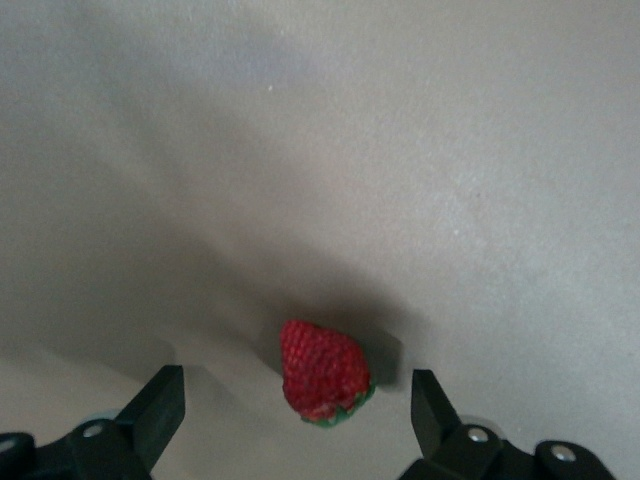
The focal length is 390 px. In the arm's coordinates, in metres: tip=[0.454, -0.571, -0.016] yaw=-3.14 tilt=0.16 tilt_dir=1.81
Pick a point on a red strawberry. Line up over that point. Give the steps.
Red strawberry: at (327, 377)
Where the gripper would land: (298, 390)
Offset right in the picture ≈ 0.011 m
Offset up in the picture ≈ 0.026 m
Picture right, in the arm's axes = (cos(yaw), sin(yaw)) = (cos(-3.14), sin(-3.14)) = (-1.000, -0.002)
Picture up, in the arm's axes = (-sin(yaw), cos(yaw)) = (0.002, -1.000)
Move = offset right · picture right + offset up · picture up = 0.011 · (-1.000, -0.002) + 0.026 · (0.002, -1.000) = (-0.011, -0.026) m
Goal = tip + move = (0.454, -0.571) + (-0.011, -0.026) = (0.443, -0.597) m
Length of the move = √((-0.011)² + (-0.026)²) = 0.028 m
Lined up to begin with (within 0.02 m)? 0.028 ≥ 0.02, so no
